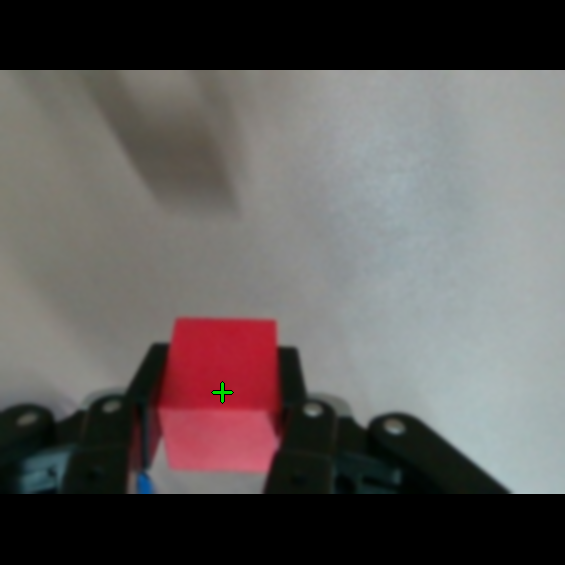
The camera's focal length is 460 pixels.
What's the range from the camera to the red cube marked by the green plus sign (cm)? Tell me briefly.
Somewhere near 13.0 centimetres.
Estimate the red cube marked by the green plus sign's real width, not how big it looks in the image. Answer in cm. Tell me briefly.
roughly 3.4 centimetres
